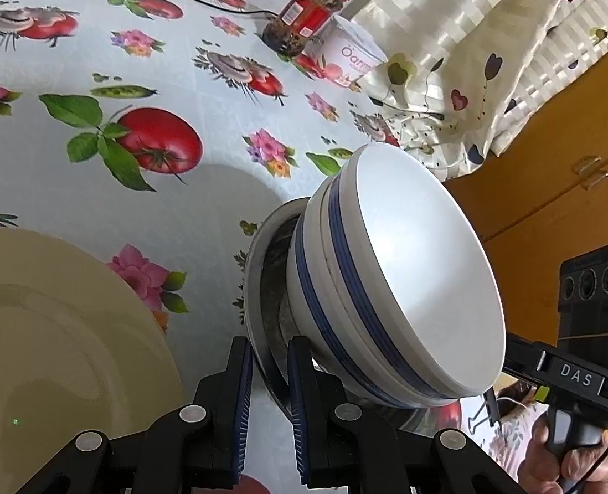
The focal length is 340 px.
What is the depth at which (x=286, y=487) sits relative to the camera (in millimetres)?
162

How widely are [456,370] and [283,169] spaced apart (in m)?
0.234

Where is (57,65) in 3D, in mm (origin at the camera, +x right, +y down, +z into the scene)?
(-187, -147, 187)

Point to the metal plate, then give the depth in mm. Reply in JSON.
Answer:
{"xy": [265, 271], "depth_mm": 135}

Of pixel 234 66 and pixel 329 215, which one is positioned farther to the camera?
pixel 234 66

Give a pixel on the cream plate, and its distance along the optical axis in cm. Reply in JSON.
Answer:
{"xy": [16, 360], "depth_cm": 9.4}

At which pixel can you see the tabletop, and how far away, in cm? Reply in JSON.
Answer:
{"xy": [10, 155], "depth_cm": 14.1}

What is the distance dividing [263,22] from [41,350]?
0.559m

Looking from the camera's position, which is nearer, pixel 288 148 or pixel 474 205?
pixel 288 148

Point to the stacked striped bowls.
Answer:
(403,288)

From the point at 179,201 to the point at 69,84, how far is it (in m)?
0.133

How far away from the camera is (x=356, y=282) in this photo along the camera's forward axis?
0.325 ft

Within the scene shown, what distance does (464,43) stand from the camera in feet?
2.037

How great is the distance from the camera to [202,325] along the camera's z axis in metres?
0.180

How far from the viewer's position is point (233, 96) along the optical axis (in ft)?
1.006

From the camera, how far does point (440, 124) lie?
714 mm

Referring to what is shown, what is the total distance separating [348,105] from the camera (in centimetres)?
48.5

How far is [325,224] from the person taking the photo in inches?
4.37

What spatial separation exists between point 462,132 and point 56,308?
0.801m

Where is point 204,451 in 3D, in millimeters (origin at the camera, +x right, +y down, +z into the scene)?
(-22, 46, 65)
